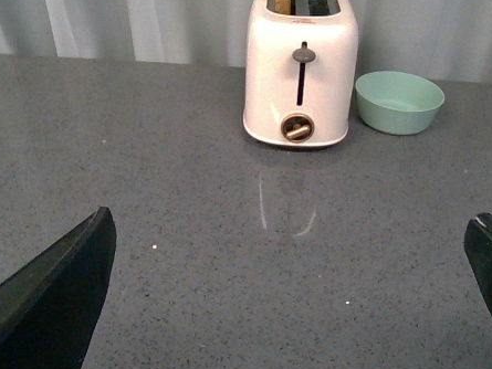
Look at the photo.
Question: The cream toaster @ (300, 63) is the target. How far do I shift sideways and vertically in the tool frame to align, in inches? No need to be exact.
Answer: Go 2 inches to the right and 4 inches down.

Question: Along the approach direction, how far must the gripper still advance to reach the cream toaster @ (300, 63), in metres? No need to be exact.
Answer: Looks like 0.37 metres.

